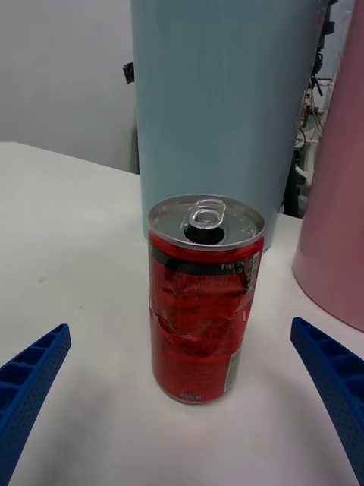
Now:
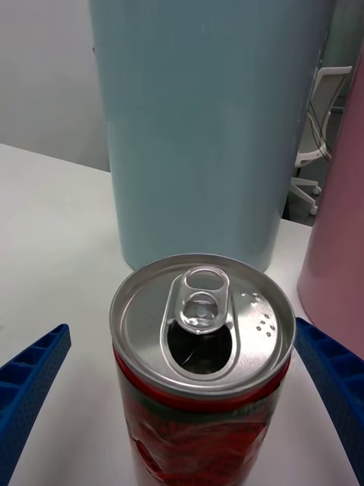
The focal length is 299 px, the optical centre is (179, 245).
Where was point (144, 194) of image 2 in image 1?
[166, 178]
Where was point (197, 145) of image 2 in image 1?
[210, 137]
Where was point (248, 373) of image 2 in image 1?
[233, 243]
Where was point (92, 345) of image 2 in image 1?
[117, 295]
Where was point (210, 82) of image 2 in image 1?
[222, 88]
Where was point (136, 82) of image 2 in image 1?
[166, 88]
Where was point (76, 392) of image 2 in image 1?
[105, 324]
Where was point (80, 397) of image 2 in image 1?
[108, 327]
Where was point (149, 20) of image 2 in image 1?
[179, 44]
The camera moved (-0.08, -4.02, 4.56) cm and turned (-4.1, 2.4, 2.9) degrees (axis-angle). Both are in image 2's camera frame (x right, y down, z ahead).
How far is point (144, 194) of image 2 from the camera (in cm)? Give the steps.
Match in image 1: (166, 178)
Lens distortion: small
Corrected for the turn = (166, 178) rotated by (4.1, -2.4, -2.9) degrees = (149, 156)
Shift in y = 156 - 194 = -38 px
Pixels from centre = 156 - 245 = -89 px
Depth = (focal length * move down - pixels from centre * move ahead) / shift = (299 * (-4.02) - (-89) * 4.56) / (-38) = (-1201.98 - (-405.84)) / (-38) = -796.14 / (-38) = 21.0 cm
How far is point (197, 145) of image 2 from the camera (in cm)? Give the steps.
Match in image 1: (210, 137)
Lens distortion: small
Corrected for the turn = (210, 137) rotated by (4.1, -2.4, -2.9) degrees = (192, 111)
Shift in y = 111 - 145 = -34 px
Pixels from centre = 111 - 245 = -134 px
Depth = (focal length * move down - pixels from centre * move ahead) / shift = (299 * (-4.02) - (-134) * 4.56) / (-34) = (-1201.98 - (-611.04)) / (-34) = -590.94 / (-34) = 17.4 cm
